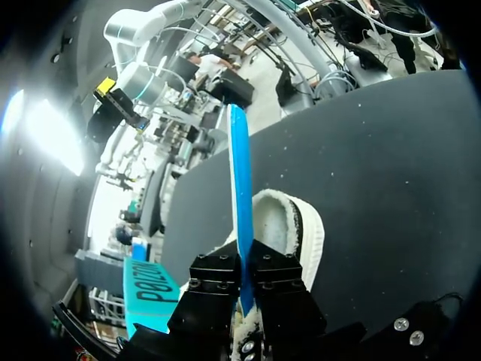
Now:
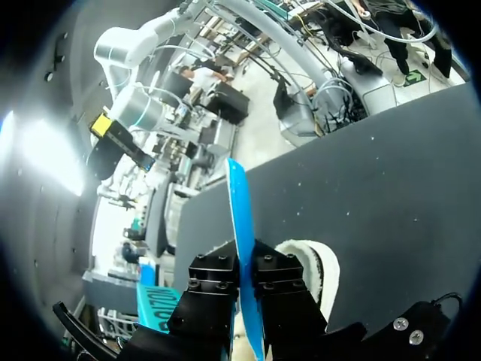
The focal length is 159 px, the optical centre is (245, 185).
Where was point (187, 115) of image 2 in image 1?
[191, 100]
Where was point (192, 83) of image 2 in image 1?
[198, 68]
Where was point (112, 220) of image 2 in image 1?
[109, 202]
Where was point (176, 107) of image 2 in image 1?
[180, 91]
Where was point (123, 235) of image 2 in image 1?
[119, 217]
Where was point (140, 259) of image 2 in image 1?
[133, 239]
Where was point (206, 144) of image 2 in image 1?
[207, 129]
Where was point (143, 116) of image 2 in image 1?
[146, 89]
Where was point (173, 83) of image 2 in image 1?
[180, 67]
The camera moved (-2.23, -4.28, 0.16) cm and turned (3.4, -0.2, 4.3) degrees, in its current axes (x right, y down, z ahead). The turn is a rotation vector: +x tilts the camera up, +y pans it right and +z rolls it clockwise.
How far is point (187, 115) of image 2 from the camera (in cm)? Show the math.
Match in image 1: (191, 100)
Lens distortion: too large to triangulate
Estimated depth: about 201.4 cm
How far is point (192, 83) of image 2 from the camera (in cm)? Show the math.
Match in image 1: (198, 68)
Lens distortion: too large to triangulate
Estimated depth: about 162.9 cm
